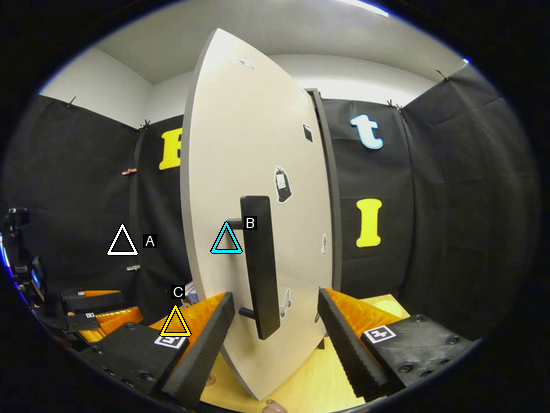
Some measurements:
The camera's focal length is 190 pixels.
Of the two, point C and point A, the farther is point A.
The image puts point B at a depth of 5.8in.
